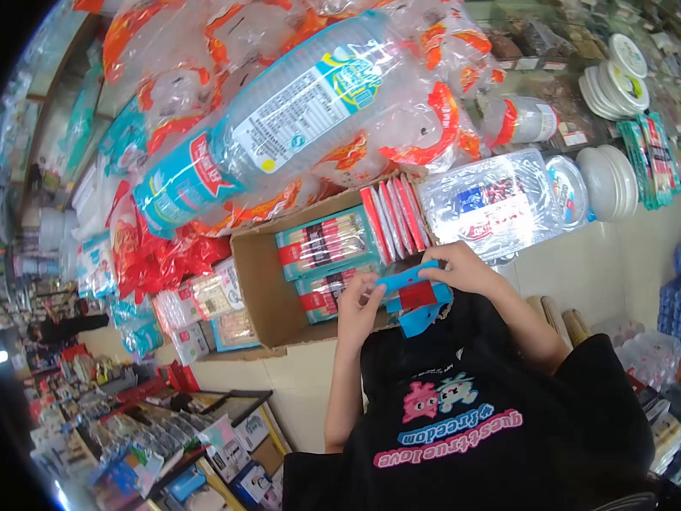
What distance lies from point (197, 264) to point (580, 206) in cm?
101.7

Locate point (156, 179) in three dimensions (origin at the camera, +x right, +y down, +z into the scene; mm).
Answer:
(-264, -103, 291)

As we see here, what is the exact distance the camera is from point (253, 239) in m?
0.59

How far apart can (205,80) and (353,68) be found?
20.3 centimetres

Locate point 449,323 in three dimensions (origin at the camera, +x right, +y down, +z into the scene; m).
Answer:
(0.189, 0.121, 0.419)

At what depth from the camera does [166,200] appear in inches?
11.80

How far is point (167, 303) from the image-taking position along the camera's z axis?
64.4 centimetres

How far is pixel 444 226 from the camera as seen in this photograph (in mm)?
463

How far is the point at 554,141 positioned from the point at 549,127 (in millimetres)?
91

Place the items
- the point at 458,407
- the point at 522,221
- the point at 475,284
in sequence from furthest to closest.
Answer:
1. the point at 522,221
2. the point at 475,284
3. the point at 458,407

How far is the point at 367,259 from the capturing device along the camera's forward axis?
64.7 cm

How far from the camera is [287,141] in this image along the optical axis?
0.767 ft

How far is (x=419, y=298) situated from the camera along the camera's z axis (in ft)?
1.21

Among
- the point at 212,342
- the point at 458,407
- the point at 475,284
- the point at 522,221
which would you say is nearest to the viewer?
the point at 458,407

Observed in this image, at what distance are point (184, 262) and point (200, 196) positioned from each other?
1.188 feet

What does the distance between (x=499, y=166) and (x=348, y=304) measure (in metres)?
0.39

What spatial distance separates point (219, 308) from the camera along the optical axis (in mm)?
638

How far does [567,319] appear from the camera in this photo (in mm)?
916

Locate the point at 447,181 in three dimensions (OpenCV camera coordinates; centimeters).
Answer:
(20.1, -14.2, 45.2)

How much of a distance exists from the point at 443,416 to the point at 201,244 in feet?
1.87

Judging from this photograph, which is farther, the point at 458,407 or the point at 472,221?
the point at 472,221

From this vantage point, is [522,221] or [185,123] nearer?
[185,123]

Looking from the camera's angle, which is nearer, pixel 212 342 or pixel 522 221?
pixel 522 221
